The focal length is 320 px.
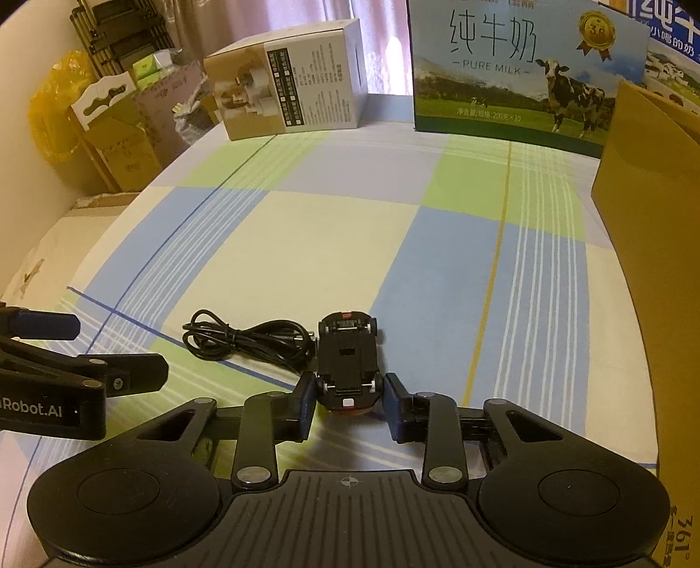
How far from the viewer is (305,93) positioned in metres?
0.329

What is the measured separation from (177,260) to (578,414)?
32.5 centimetres

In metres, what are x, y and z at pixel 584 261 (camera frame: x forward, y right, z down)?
(0.205, 0.183, -0.033)

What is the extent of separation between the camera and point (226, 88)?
32.6 centimetres

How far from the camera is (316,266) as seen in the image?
235mm

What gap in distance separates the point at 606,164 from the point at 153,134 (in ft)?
3.565

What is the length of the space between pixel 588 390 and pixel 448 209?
0.573ft

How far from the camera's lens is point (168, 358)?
0.205 meters

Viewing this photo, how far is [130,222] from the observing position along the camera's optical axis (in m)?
0.321

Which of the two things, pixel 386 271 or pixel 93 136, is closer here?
pixel 386 271

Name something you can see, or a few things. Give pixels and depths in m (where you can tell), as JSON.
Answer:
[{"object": "small toy car", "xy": [348, 358], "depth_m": 0.147}, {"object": "coiled black cable", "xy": [245, 341]}]

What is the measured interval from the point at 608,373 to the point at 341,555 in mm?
199

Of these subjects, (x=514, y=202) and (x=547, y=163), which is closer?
(x=514, y=202)

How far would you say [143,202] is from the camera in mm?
343

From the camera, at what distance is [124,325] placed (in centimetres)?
22.9

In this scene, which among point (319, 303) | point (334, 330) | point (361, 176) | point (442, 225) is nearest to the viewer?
point (334, 330)

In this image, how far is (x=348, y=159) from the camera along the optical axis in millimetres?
319

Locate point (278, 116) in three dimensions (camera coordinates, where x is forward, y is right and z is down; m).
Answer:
(0.359, -0.088, -0.236)
